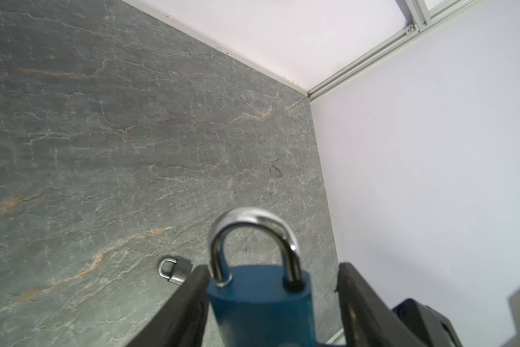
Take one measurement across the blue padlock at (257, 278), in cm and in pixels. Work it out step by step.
True size: about 4.2 cm
Edge pixels: (209, 282), (309, 275)
Size in pixels = sqrt((309 - 209)^2 + (282 - 275)^2) = 100 px
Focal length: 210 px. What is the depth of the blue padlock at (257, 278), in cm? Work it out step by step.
Depth = focal length * true size / size in pixels = 210 * 4.2 / 100 = 8.8 cm
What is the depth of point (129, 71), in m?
0.38
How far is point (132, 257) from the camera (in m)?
0.31
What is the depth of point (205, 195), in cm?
41.2
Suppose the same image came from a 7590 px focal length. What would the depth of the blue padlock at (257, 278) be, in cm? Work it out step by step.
Depth = focal length * true size / size in pixels = 7590 * 4.2 / 100 = 318.8 cm
